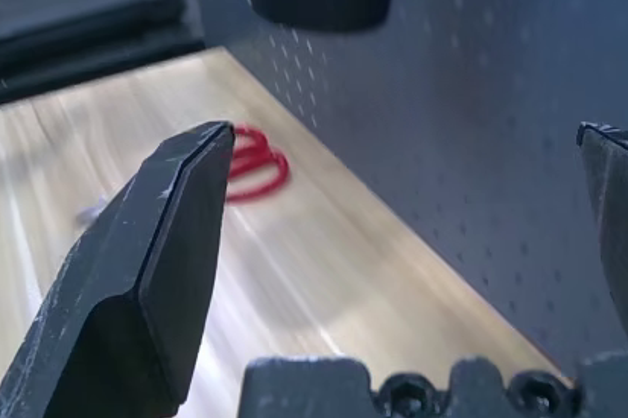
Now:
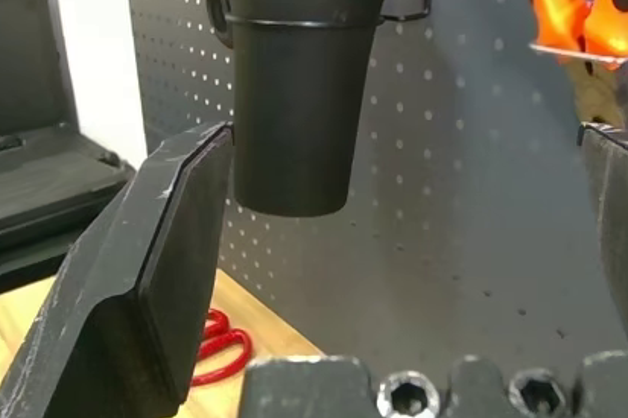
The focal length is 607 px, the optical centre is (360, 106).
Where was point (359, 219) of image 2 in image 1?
[408, 45]
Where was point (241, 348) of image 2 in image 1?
[278, 171]
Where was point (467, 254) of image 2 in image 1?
[530, 96]
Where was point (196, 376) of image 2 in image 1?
[230, 193]
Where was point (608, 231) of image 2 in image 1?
on the gripper
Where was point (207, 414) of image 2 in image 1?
[238, 231]
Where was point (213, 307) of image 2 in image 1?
[253, 126]
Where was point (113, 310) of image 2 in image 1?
on the gripper
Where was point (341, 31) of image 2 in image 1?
out of view
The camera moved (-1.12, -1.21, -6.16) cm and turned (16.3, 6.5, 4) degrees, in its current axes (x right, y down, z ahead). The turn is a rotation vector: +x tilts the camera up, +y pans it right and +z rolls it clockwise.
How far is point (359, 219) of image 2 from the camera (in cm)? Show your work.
Match in image 1: (408, 45)
Lens distortion: small
Without the rotation = (408, 45) rotated by (-16.3, -6.5, -4) degrees = (340, 218)
Shift in x = 340 - 359 = -19 px
Pixels from centre = 340 - 360 = -20 px
Depth = (focal length * move right - pixels from centre * move ahead) / shift = (607 * (-1.12) - (-20) * (-6.16)) / (-19) = (-679.84 - 123.2) / (-19) = -803.04 / (-19) = 42.3 cm
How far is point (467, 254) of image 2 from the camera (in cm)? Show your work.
Match in image 1: (530, 96)
Lens distortion: small
Without the rotation = (530, 96) rotated by (-16.3, -6.5, -4) degrees = (467, 261)
Shift in y = 261 - 254 = 7 px, too small to triangulate
Depth: about 34.7 cm
